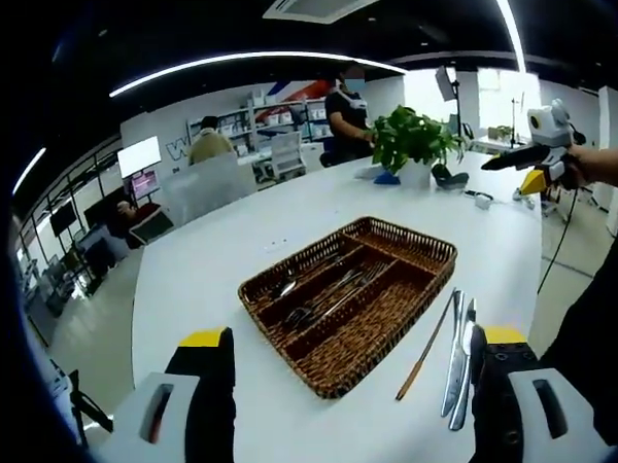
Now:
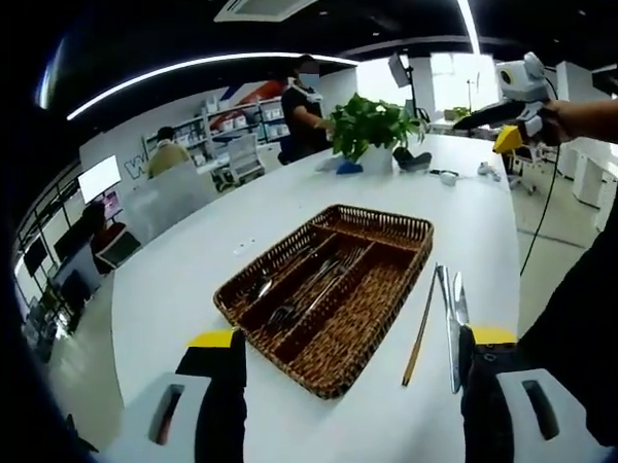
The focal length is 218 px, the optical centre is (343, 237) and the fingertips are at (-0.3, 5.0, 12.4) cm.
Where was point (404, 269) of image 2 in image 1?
[421, 290]
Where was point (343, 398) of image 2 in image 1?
[339, 401]
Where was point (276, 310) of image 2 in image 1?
[295, 310]
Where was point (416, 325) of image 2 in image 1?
[422, 345]
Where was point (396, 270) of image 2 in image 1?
[414, 288]
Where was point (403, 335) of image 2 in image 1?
[407, 353]
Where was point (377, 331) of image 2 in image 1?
[383, 345]
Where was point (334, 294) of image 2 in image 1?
[351, 304]
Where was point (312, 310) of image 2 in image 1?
[328, 316]
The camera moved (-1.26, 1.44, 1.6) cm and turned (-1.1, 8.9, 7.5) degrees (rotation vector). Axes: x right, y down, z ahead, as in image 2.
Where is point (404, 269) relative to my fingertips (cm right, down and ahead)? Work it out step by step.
Same point in image 1: (421, 290)
Lens distortion: too large to triangulate
Depth ≈ 36.6 cm
Right of the camera ≈ 10.5 cm
Down from the camera ≈ 5.5 cm
Offset = (right, down, depth) - fingertips = (10.5, 5.5, 36.6) - (-0.3, 5.0, 12.4) = (10.8, 0.5, 24.2) cm
Between the fingers? no
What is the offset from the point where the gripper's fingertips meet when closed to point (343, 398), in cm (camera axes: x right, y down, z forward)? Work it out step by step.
Same point in image 1: (339, 401)
Lens distortion: too large to triangulate
Depth ≈ 20.3 cm
Right of the camera ≈ -0.1 cm
Down from the camera ≈ 18.8 cm
Offset = (right, down, depth) - fingertips = (-0.1, 18.8, 20.3) - (-0.3, 5.0, 12.4) = (0.2, 13.8, 7.9) cm
Between the fingers? no
